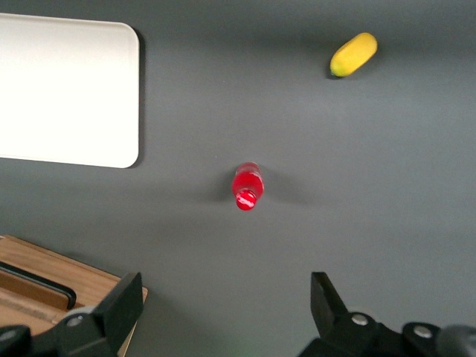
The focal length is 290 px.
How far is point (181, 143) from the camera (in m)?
0.56
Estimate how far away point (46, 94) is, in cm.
55.3
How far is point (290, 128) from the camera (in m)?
0.55
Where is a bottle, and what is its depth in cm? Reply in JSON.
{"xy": [246, 187], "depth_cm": 42.0}
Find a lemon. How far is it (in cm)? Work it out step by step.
Pixel: (352, 53)
Edges: (343, 44), (361, 65)
Size in the image = √((361 - 343)² + (65 - 44)²) = 28 px
Real size ≈ 4.8 cm
Depth = focal length × real size / size in the image = 290 × 4.8 / 28 = 49.7 cm
